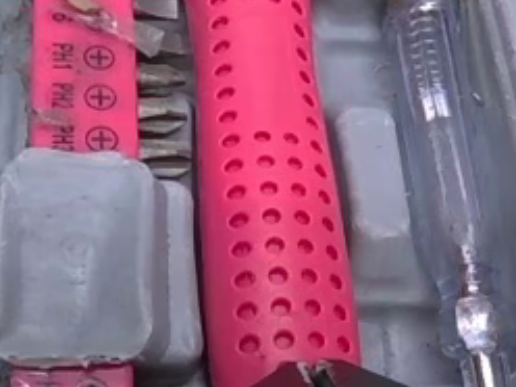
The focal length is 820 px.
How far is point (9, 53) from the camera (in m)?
0.138
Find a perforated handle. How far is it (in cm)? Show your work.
Position in the image: (265, 163)
Edges: (198, 174), (330, 160)
Size in pixels = √((330 - 198)² + (174 - 160)²) = 133 px
Real size ≈ 2.0 cm
Depth = focal length · real size / size in pixels = 820 · 2.0 / 133 = 12.3 cm
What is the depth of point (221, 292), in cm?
11.1
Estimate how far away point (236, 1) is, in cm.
12.9
